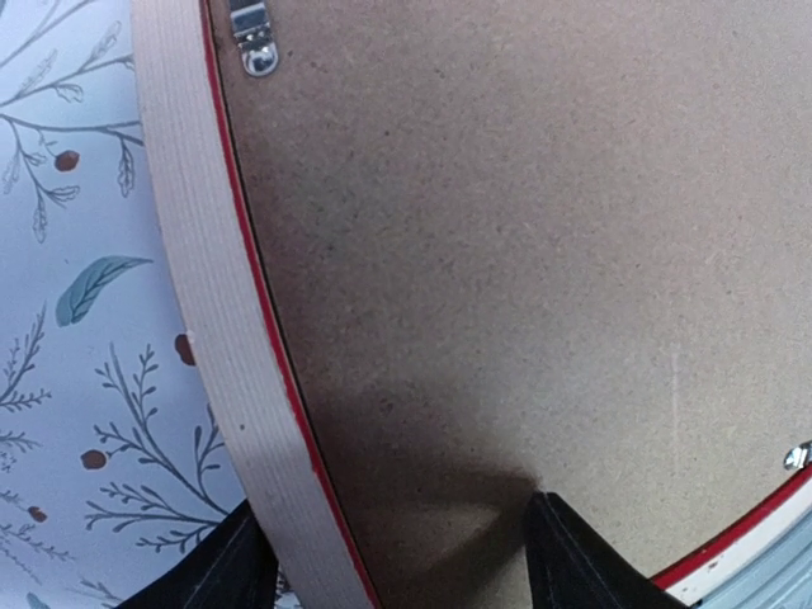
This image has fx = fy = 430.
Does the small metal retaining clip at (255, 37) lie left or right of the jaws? left
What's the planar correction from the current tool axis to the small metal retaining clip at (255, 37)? left: 3.0 cm, up: 10.3 cm
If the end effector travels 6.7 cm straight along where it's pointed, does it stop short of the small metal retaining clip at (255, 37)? no
